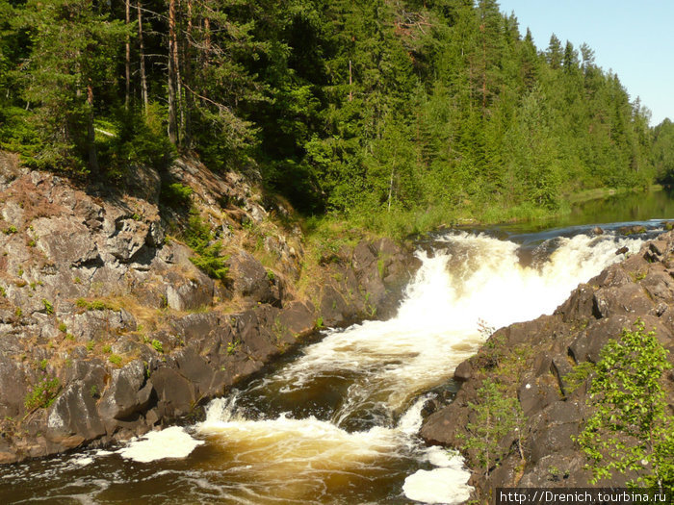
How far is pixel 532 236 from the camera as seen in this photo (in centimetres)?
2712

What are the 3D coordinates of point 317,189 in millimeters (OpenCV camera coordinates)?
(-1155, -3662, 30047)

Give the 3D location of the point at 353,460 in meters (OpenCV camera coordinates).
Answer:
(0.38, 4.71, 11.63)

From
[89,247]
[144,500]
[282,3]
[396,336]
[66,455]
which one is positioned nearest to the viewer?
[144,500]

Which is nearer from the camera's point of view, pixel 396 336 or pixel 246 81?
pixel 396 336

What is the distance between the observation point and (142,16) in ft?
82.5

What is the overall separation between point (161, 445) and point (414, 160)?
2626cm

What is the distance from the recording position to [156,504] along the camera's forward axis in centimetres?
1005

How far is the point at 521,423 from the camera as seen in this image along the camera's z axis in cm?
1023

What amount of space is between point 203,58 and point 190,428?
17072 mm

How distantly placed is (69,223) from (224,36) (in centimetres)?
1487

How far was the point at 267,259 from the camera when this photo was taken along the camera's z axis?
855 inches

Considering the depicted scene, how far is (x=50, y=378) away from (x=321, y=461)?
22.9 ft

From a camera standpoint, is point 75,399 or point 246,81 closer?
point 75,399

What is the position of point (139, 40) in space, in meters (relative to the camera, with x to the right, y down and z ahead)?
(-9.31, -9.96, 24.16)

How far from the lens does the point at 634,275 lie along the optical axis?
1305cm

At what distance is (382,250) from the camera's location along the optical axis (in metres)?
24.9

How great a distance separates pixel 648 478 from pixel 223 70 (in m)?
21.2

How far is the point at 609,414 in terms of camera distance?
25.8 ft

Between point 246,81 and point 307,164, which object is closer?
point 246,81

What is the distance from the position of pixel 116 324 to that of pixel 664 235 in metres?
15.5

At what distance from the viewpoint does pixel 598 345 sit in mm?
10711

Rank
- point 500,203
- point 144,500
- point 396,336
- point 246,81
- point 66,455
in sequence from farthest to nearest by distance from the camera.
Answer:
point 500,203
point 246,81
point 396,336
point 66,455
point 144,500
